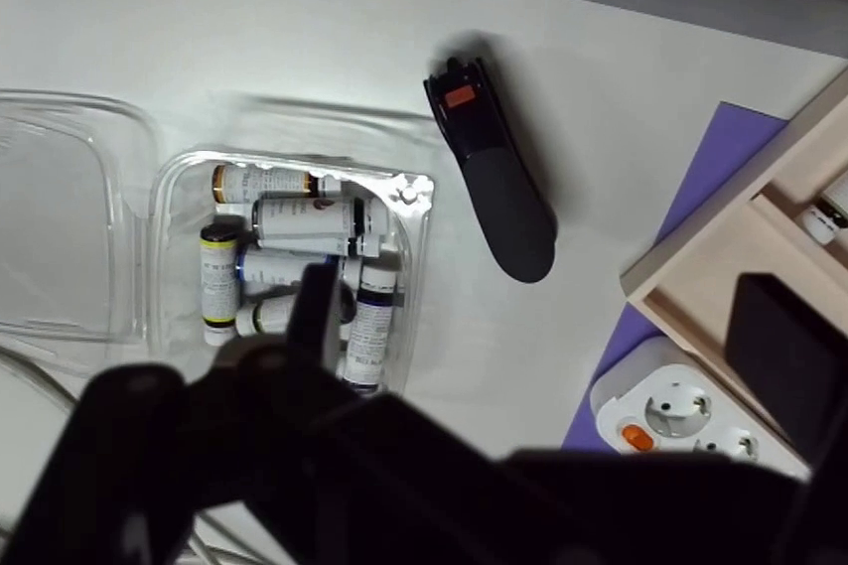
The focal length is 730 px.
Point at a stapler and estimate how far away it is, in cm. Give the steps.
Pixel: (502, 183)
Opposite edges: (465, 182), (521, 157)
Size in pixels = √((521 - 465)² + (182 - 157)²) = 61 px
True size ≈ 3.2 cm
Depth = focal length · true size / size in pixels = 730 · 3.2 / 61 = 38.3 cm
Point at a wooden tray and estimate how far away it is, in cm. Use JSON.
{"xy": [814, 248], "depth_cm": 42.1}
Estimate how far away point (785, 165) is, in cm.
40.7
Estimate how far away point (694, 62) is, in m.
0.410
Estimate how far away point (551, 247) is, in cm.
40.0
